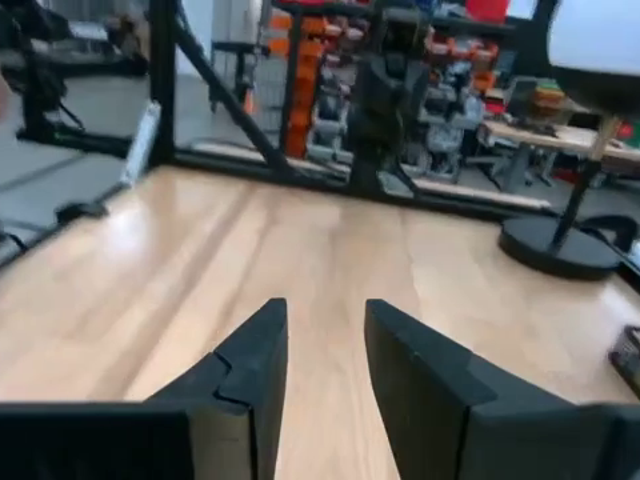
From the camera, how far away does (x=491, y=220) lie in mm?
747

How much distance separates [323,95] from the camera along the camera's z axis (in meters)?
2.28

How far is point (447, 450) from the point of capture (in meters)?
0.07

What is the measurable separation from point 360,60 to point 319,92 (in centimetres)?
187.0

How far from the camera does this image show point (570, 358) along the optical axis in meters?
0.44

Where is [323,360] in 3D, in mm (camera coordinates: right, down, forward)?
(2, 103, 370)

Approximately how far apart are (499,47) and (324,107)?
0.86 metres

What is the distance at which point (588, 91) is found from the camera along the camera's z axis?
53.9 centimetres

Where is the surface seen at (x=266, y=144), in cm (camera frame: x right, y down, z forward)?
(-9.2, -16.0, 72.1)

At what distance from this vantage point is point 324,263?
0.52 metres

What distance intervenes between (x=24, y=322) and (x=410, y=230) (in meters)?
0.51

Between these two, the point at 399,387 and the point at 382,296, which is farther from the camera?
the point at 382,296

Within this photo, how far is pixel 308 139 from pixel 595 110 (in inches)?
73.81

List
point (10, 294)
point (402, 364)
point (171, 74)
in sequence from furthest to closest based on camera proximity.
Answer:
1. point (171, 74)
2. point (10, 294)
3. point (402, 364)

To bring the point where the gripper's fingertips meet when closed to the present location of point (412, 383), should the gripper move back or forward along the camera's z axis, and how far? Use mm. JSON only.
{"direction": "back", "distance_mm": 33}

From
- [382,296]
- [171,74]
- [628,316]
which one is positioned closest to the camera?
[382,296]

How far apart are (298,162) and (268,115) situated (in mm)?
1939

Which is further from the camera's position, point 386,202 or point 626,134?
point 626,134

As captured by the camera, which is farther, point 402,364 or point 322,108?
point 322,108

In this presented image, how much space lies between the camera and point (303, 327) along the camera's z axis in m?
0.40

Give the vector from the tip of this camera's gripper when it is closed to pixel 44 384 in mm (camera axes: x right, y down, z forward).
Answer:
(-198, 84, 180)

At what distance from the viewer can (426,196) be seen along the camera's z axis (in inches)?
29.57

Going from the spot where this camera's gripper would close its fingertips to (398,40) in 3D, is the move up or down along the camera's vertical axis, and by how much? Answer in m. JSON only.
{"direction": "up", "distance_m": 0.268}

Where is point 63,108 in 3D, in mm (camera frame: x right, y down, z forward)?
(-471, -241, 750)

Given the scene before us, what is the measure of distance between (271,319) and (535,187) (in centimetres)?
418.0

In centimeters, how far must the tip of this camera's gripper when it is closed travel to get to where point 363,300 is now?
36.1

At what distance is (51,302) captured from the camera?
371 millimetres
